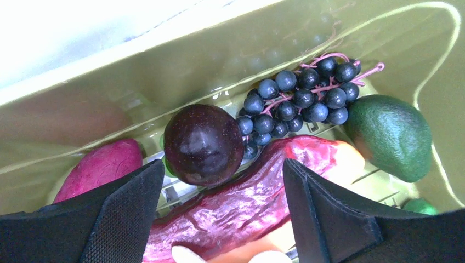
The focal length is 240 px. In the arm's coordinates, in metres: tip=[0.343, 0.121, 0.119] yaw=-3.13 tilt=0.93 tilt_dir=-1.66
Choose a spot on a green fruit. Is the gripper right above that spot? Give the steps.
Green fruit: at (388, 130)
Where the gripper would land: (219, 161)
Error right in the picture ≈ 0.138 m
Error up in the picture ≈ 0.024 m
Picture right, in the arm's axes = (cos(yaw), sin(yaw)) = (cos(-3.13), sin(-3.13)) = (-1.000, -0.012)
Picture up, in the arm's axes = (-sin(yaw), cos(yaw)) = (0.012, -1.000)
Move = error right · picture right + error up · picture up = 0.138 · (-1.000, -0.012) + 0.024 · (0.012, -1.000) = (-0.138, -0.026) m
Target = tip + move = (0.343, 0.121) + (-0.138, -0.026) = (0.205, 0.095) m
Distance to move = √((-0.138)² + (-0.026)²) = 0.140 m
Lined up (within 0.02 m)? 0.140 ≥ 0.02, so no
